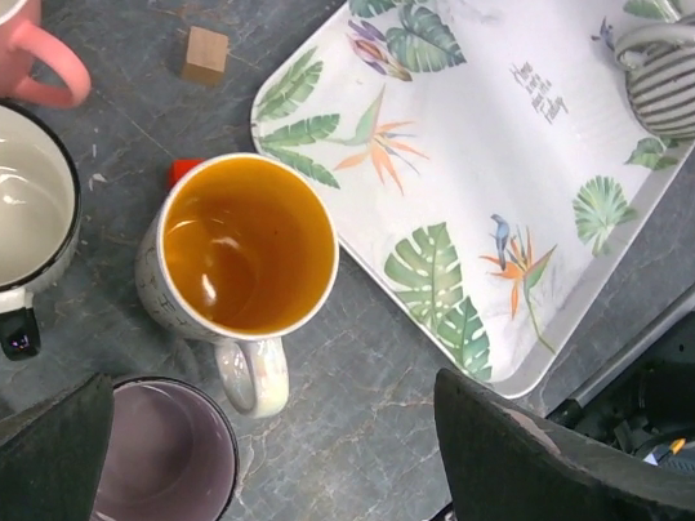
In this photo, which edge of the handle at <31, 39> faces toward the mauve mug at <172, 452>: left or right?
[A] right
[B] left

[A] right

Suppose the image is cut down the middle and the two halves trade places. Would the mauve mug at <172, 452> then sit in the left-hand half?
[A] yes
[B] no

[B] no

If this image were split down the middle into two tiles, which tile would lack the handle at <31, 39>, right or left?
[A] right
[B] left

[A] right

